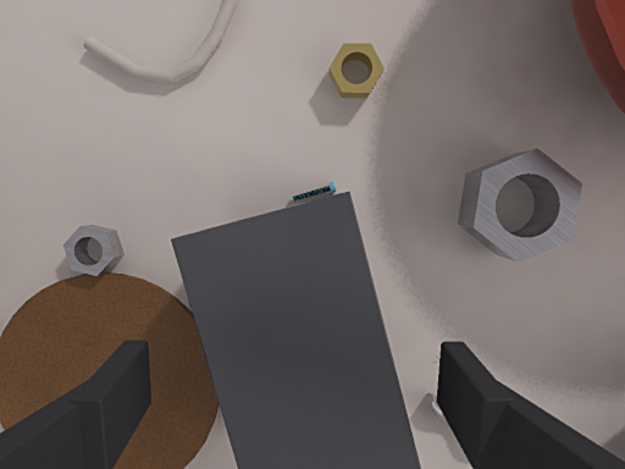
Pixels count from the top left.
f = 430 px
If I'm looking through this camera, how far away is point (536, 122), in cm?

Depth: 18.5 centimeters.

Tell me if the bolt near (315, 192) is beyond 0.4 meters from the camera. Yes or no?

no

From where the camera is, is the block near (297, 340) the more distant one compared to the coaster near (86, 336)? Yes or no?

no

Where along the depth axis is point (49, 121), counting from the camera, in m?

0.189 meters, roughly.

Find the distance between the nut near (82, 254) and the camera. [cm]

18.9 centimeters.

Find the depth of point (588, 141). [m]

Estimated at 0.185 meters.

